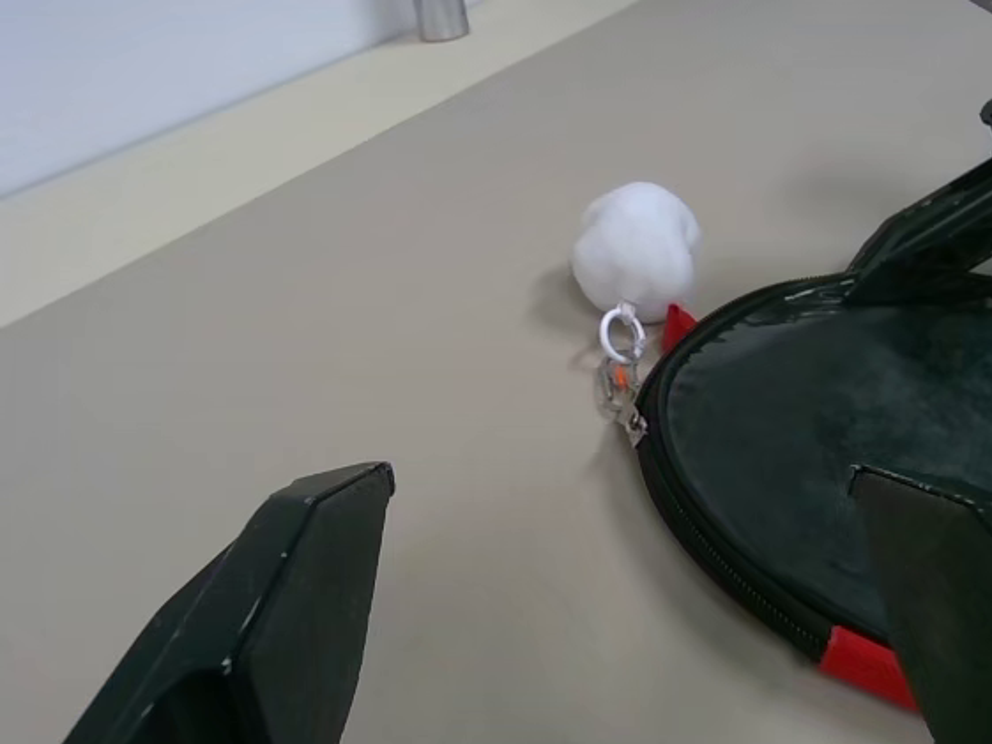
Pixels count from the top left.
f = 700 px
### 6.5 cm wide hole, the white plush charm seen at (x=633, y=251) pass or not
yes

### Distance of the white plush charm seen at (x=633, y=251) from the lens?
about 26.6 cm

